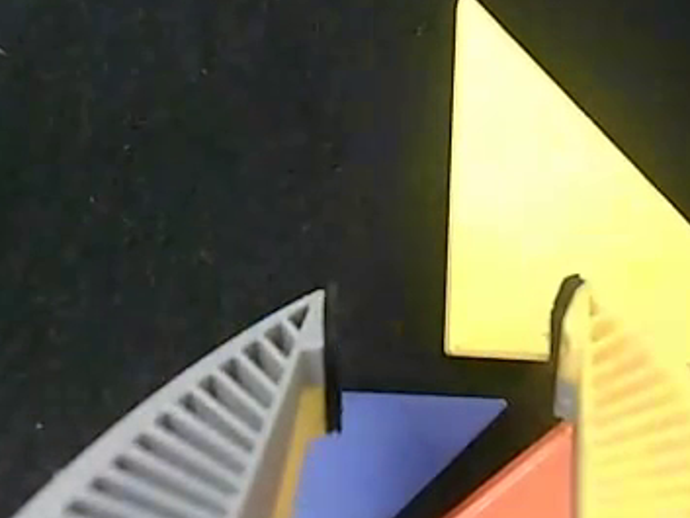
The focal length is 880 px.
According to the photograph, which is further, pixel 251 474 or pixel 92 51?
pixel 92 51

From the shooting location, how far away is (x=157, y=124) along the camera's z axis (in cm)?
17.6

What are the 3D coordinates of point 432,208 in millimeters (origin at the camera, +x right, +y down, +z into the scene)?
(17, -10, 172)

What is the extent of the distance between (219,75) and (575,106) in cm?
7.2

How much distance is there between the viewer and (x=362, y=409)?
0.545ft

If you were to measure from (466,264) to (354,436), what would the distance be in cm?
3.8

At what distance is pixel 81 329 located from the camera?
0.171 metres

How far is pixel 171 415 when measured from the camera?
104mm

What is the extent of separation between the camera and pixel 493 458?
0.164 m

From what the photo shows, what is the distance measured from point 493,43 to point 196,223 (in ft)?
0.229

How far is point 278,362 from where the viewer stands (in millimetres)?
115

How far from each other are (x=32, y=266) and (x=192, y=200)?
3.2cm

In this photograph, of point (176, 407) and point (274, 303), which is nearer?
point (176, 407)

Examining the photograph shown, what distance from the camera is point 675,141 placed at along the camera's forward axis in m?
0.172

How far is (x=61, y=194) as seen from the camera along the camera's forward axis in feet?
0.574

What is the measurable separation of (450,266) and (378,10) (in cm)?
5.5

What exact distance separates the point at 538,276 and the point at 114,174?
0.279 ft

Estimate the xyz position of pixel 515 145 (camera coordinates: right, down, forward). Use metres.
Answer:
(0.034, -0.023, 0.174)

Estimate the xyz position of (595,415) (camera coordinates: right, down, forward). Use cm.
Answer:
(3.0, 1.9, 10.5)

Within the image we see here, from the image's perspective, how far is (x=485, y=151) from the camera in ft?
0.570

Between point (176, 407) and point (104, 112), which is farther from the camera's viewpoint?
point (104, 112)
